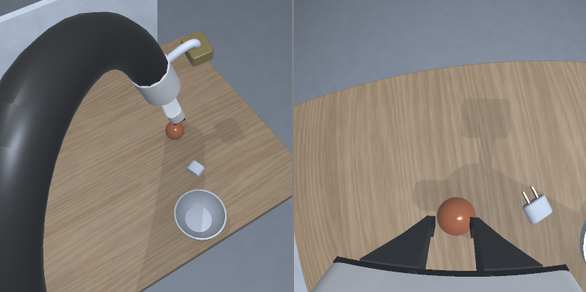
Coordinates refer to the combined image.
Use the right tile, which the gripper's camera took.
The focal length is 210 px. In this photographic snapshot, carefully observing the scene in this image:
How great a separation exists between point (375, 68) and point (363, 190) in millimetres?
902

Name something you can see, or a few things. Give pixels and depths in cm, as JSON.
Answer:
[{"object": "ball", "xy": [455, 215], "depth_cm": 19.8}, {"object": "plug", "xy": [536, 207], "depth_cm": 21.5}]

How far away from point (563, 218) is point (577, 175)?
6.0cm

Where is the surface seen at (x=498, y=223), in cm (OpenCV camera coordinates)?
(6.9, 9.2, 23.2)

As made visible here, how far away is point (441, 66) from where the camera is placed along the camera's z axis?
3.159ft

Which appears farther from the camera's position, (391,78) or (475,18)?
(475,18)

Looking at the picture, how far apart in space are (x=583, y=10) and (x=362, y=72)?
148.6cm

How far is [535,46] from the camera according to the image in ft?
3.116

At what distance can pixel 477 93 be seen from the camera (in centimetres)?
26.9

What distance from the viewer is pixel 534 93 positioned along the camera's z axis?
26.2 cm

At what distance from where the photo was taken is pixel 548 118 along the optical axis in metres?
0.253

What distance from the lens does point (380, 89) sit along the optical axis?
0.932ft

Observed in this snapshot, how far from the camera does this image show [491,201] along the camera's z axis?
0.781ft

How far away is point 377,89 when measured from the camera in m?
0.284

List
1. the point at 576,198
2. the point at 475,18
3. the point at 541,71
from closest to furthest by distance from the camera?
the point at 576,198, the point at 541,71, the point at 475,18

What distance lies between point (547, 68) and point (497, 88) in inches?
3.49

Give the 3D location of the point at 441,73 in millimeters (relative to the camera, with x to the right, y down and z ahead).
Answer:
(1, -101, 280)

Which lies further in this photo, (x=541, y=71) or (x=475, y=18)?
(x=475, y=18)
